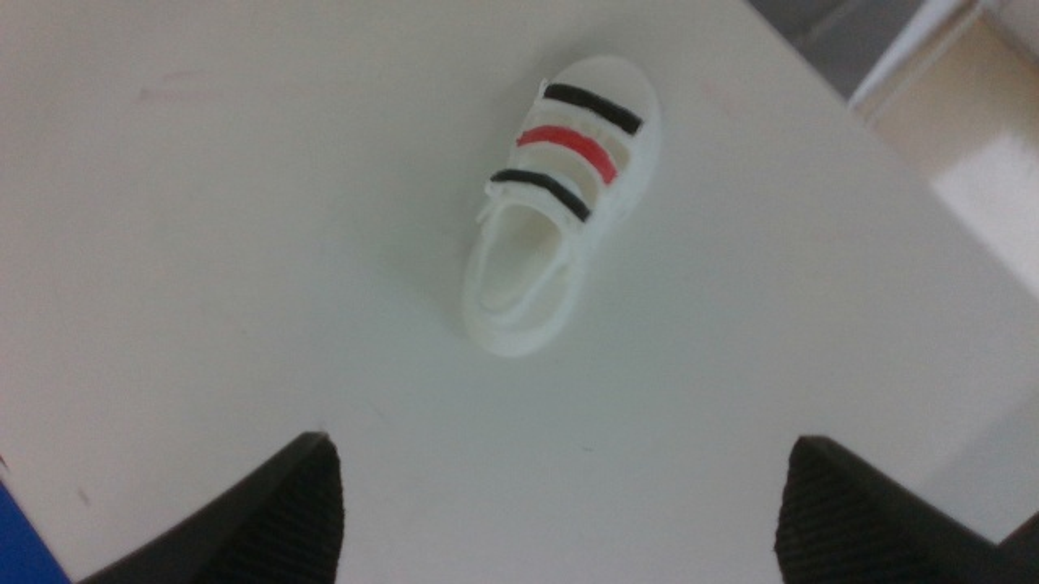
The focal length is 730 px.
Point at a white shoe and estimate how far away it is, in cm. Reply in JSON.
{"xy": [559, 205], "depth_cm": 26.1}
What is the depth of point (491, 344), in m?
0.311
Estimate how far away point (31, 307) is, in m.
0.366
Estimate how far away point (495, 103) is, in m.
0.330
